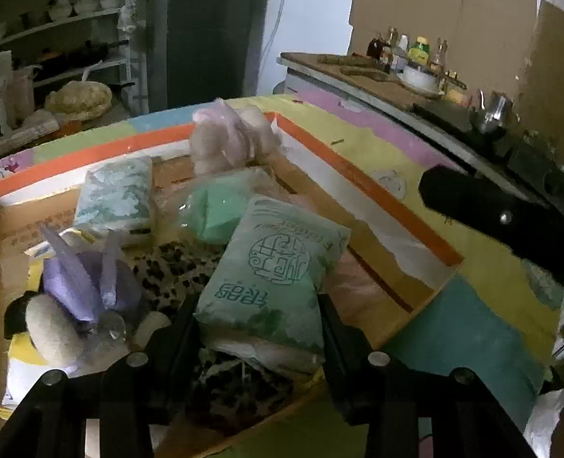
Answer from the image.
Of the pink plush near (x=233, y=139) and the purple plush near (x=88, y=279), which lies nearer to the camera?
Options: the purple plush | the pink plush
the purple plush
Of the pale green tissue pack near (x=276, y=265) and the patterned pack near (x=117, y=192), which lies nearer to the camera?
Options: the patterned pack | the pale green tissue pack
the pale green tissue pack
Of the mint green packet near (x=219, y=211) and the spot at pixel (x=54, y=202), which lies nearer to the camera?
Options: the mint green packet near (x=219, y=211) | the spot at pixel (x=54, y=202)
the mint green packet near (x=219, y=211)
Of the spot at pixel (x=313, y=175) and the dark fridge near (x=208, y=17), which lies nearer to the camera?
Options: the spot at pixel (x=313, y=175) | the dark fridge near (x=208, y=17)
the spot at pixel (x=313, y=175)
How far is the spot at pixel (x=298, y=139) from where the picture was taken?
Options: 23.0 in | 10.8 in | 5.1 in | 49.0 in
10.8 in
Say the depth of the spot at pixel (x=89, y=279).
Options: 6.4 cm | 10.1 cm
10.1 cm
